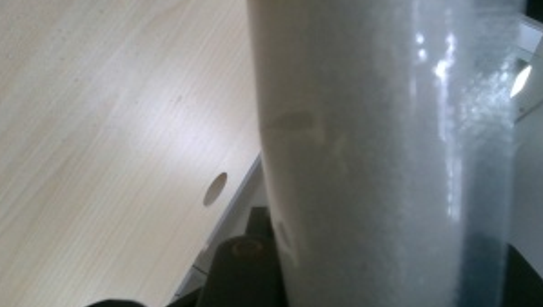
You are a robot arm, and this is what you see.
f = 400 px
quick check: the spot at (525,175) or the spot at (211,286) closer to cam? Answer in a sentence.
The spot at (211,286) is closer.
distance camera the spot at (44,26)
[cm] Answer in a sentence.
Its depth is about 19.3 cm.
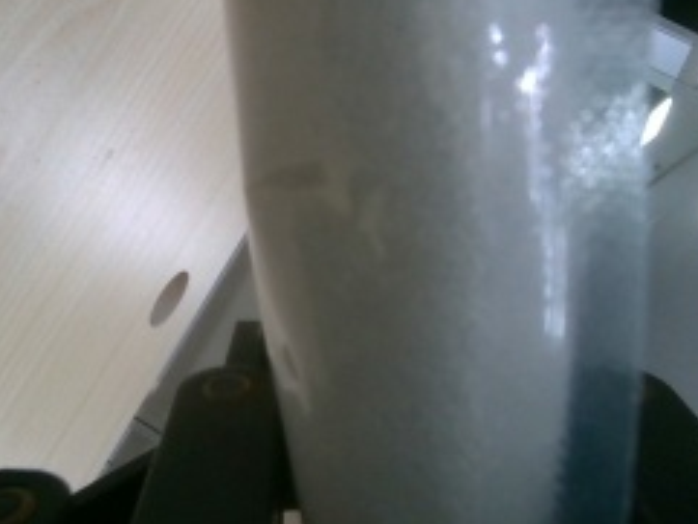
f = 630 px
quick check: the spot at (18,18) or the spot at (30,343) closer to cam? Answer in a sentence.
The spot at (18,18) is closer.
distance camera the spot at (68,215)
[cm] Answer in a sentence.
Its depth is about 29.8 cm.
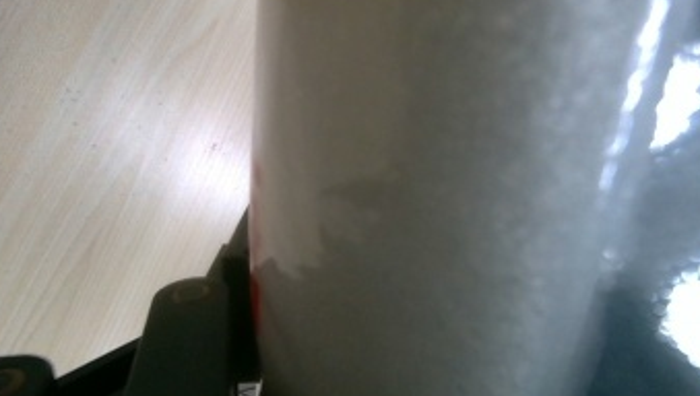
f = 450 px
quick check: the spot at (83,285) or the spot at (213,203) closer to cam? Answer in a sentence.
The spot at (83,285) is closer.
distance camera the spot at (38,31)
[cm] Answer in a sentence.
Its depth is about 15.5 cm.
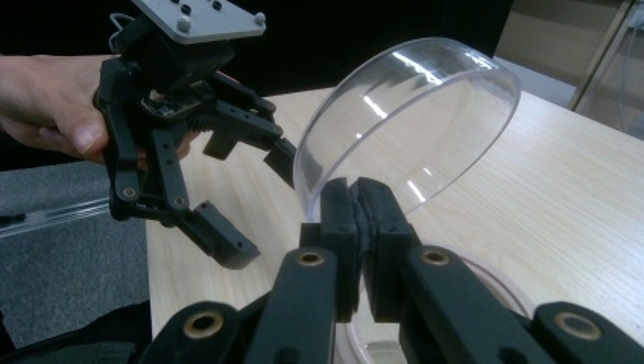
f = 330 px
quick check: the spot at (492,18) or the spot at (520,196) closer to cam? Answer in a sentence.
The spot at (520,196) is closer.
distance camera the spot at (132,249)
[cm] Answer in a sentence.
Its depth is about 105.0 cm.
